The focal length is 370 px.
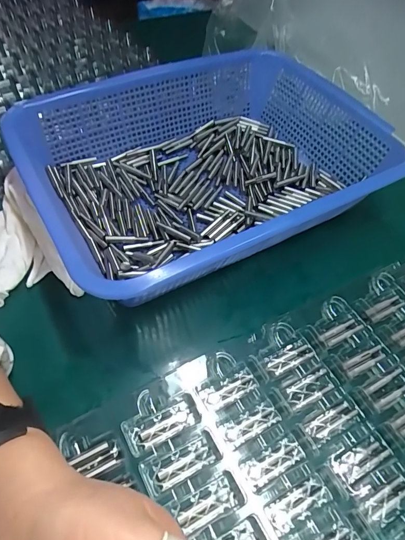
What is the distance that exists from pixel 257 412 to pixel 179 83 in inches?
15.02

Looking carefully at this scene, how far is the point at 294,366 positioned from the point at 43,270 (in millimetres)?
248

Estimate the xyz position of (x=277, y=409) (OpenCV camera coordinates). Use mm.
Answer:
(60, 112, 296)

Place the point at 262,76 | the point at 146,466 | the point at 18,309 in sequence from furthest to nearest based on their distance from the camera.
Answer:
1. the point at 262,76
2. the point at 18,309
3. the point at 146,466

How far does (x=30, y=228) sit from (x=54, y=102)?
142mm

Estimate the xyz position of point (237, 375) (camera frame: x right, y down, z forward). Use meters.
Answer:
(0.029, 0.087, 0.305)

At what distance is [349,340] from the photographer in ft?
1.09

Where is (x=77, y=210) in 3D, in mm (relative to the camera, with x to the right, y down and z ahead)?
(-133, -63, 387)

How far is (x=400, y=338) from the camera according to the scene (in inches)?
13.48

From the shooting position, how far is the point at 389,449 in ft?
0.93

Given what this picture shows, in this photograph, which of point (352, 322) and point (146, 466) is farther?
point (352, 322)

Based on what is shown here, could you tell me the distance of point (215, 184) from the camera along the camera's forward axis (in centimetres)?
44.5

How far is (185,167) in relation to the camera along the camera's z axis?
0.46 meters

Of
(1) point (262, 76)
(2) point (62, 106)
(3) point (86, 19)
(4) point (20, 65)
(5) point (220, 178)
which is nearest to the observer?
(2) point (62, 106)

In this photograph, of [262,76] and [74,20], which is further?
[74,20]

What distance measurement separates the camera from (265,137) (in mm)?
495

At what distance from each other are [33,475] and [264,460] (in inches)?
6.34

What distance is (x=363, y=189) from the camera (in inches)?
13.33

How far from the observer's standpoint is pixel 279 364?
31.7 cm

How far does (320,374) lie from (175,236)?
191mm

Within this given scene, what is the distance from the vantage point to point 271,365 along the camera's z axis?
0.31 m

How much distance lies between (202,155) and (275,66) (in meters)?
0.16
